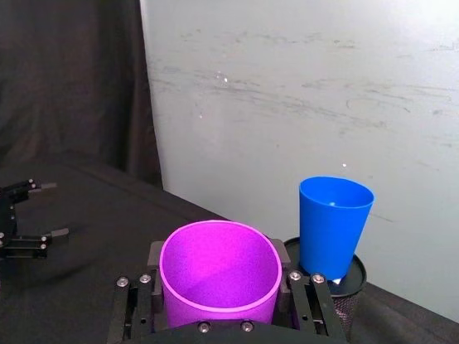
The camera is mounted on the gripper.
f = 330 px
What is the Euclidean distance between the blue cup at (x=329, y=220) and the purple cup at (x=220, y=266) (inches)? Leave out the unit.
5.7
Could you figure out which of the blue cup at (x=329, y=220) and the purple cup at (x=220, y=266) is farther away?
blue cup
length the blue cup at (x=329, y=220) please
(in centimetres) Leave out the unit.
9.6
